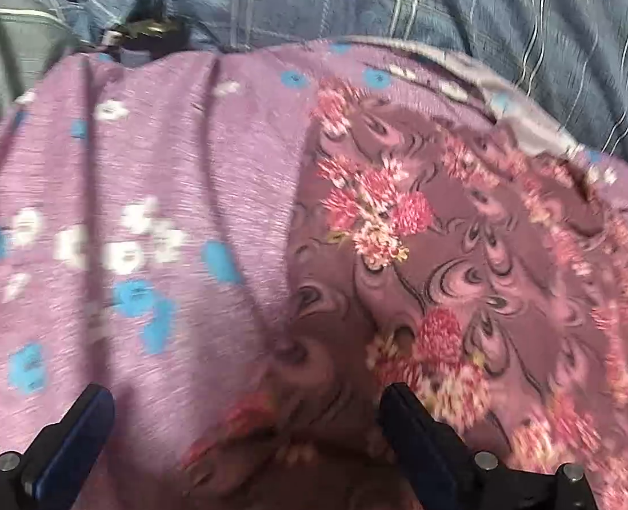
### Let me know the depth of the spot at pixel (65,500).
5.2 cm

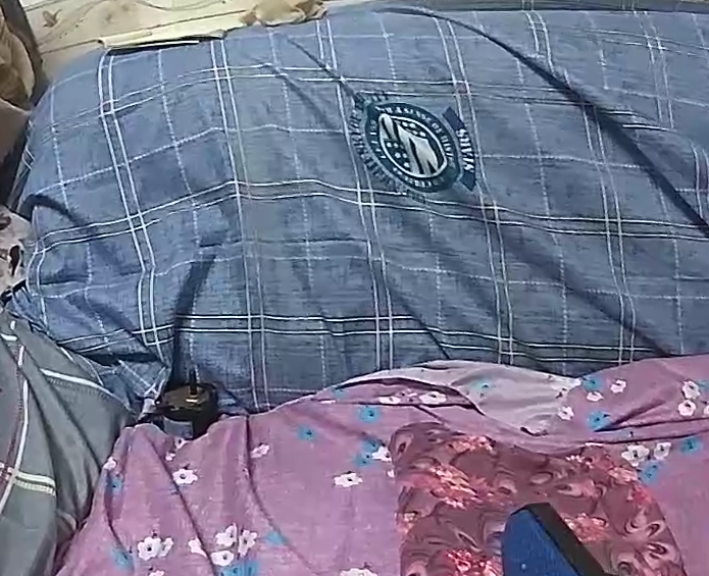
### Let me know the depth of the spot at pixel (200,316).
70.2 cm

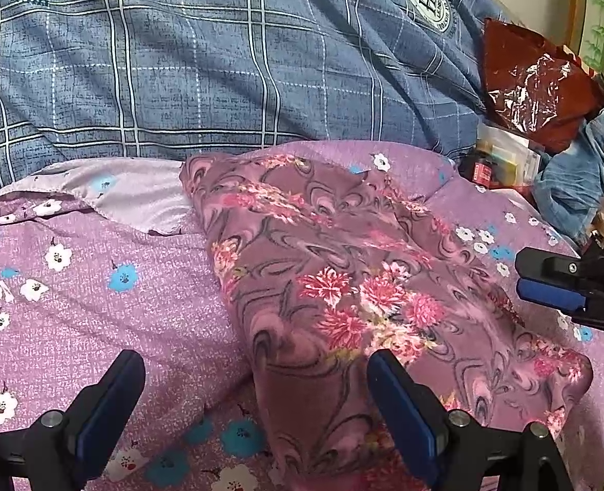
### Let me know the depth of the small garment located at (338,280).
14.9 cm

